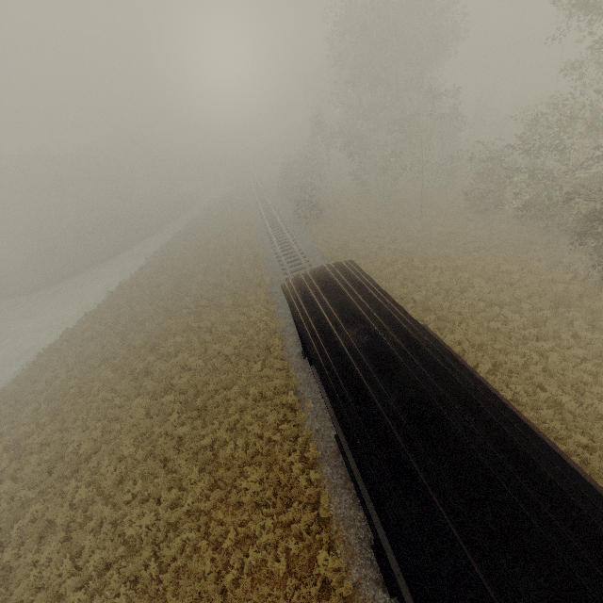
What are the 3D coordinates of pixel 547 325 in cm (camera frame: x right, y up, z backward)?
(1175, -115, -1438)

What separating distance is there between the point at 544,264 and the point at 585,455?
40.8ft

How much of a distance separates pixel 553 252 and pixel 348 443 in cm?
2071

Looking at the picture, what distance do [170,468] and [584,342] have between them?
19.0m

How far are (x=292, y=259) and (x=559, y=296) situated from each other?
18632mm

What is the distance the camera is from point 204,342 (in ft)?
69.2

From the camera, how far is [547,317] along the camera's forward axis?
14.9 meters

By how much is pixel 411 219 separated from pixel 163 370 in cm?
2506

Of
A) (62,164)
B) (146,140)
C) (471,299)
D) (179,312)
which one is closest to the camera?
(471,299)

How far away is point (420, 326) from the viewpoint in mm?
9078

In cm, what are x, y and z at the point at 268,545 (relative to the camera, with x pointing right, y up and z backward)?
(-109, -823, -1015)

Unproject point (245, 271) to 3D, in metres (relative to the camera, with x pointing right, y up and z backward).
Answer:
(-5.31, 2.81, -28.55)

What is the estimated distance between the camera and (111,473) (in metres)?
14.0

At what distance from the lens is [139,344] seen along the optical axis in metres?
22.5

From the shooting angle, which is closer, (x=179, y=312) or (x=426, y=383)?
(x=426, y=383)

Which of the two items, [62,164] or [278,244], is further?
[62,164]

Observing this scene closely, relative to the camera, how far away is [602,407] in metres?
10.6

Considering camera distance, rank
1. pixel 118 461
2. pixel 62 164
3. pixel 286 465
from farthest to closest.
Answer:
pixel 62 164 → pixel 118 461 → pixel 286 465

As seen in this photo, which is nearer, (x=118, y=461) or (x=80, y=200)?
(x=118, y=461)

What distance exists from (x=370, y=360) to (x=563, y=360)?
34.9 feet

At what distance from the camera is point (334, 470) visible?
11.1 meters

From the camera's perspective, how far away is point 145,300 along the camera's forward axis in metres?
28.5
